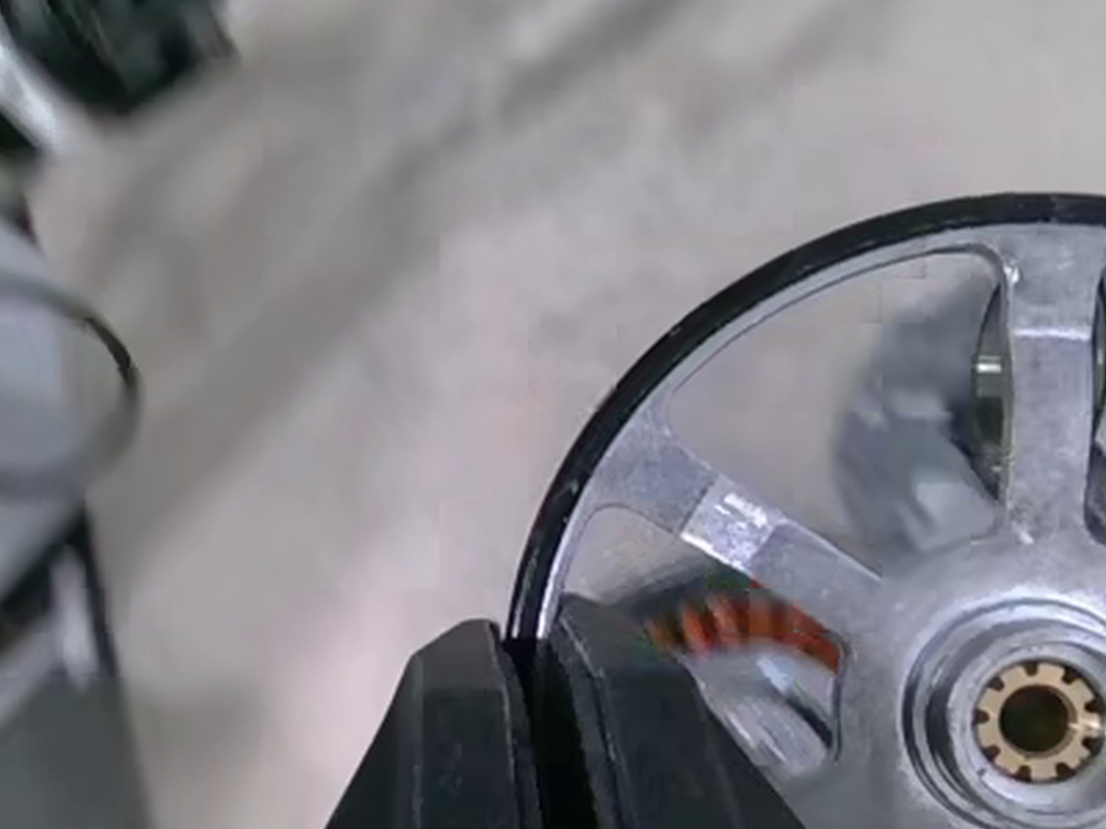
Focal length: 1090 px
The real width of the small hub at pixel column 1038, row 711 is roughly eleven millimetres.
The small hub at pixel column 1038, row 711 has a depth from the camera of ninety-two millimetres.
